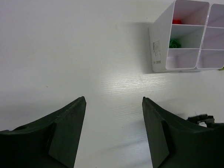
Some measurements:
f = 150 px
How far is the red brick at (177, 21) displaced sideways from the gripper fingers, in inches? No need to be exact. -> 7 inches to the right
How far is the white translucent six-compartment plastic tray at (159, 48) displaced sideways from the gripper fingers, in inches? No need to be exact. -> 4 inches to the right
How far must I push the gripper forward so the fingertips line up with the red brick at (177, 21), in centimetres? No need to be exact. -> 31 centimetres
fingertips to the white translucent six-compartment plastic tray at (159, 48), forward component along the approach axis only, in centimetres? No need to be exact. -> 23 centimetres
